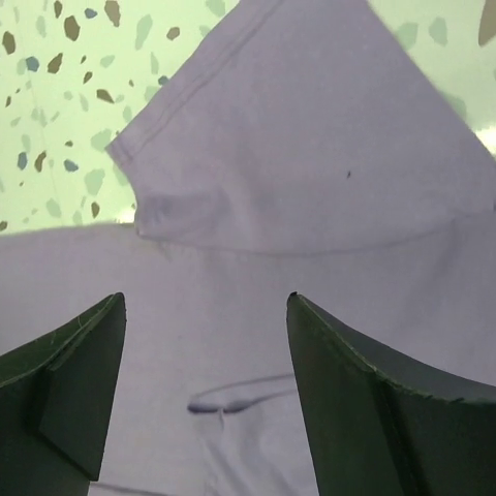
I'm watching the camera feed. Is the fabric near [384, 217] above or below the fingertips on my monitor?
above
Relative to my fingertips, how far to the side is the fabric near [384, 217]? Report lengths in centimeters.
10.6 right
